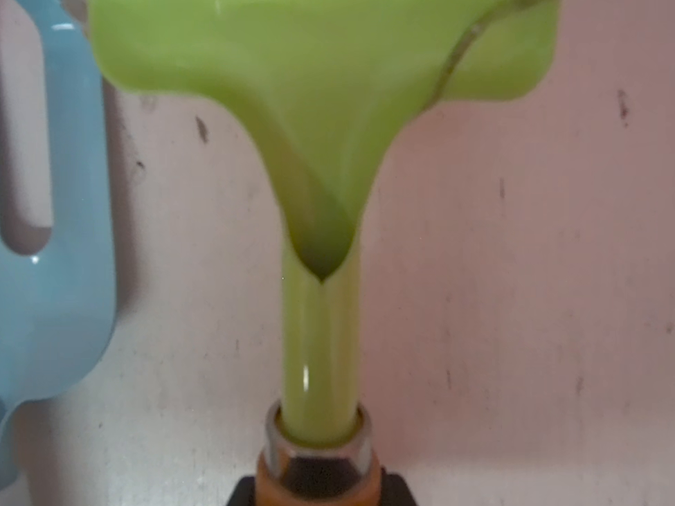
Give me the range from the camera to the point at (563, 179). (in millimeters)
108 mm
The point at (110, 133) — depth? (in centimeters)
10.3 cm
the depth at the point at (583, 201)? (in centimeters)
10.8 cm
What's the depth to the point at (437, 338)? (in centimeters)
11.0 cm
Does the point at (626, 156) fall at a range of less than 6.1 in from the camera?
Yes
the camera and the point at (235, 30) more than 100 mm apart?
No
